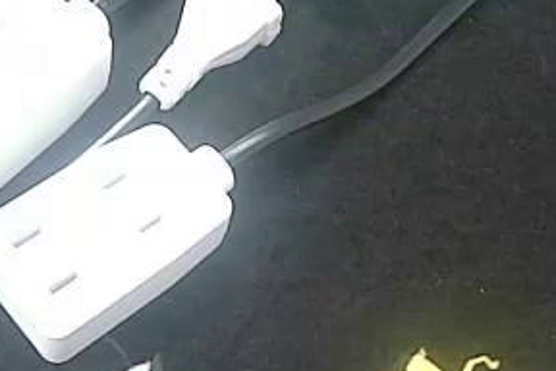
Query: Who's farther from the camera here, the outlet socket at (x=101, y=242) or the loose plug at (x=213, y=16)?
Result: the loose plug
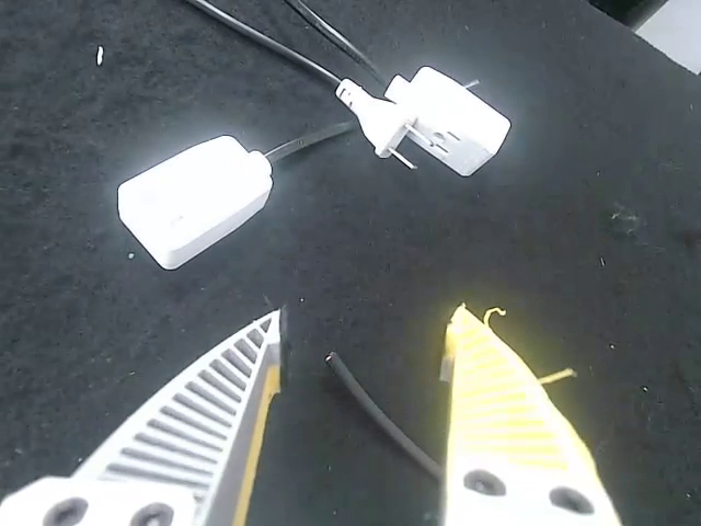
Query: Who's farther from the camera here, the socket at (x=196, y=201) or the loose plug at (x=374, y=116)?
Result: the loose plug
